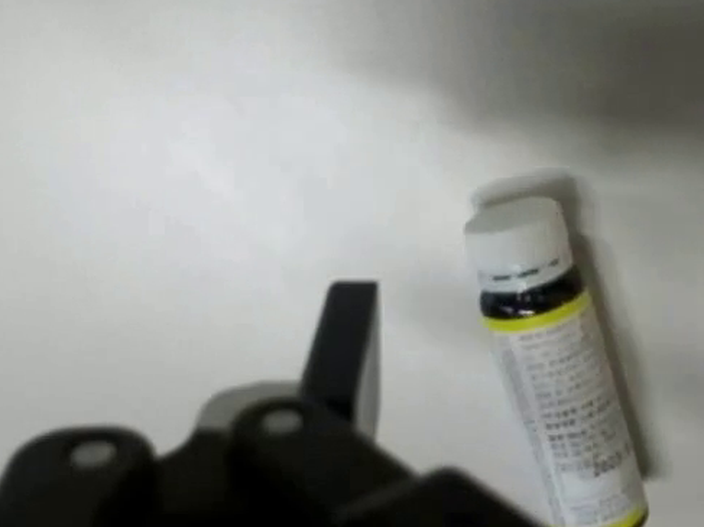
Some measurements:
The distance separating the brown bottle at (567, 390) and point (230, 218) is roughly 85 millimetres.
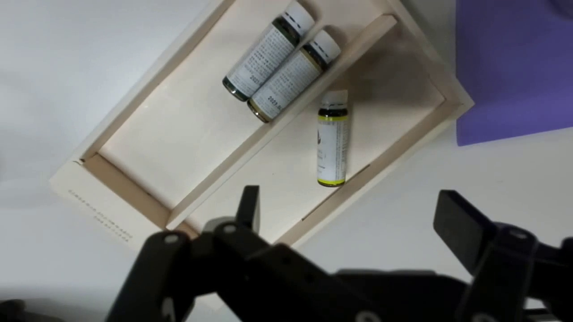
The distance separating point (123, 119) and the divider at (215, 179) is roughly 88 millimetres.
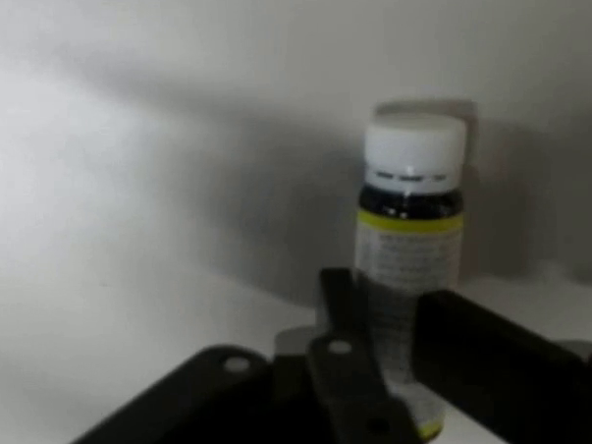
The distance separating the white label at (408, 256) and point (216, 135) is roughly 52 millimetres.
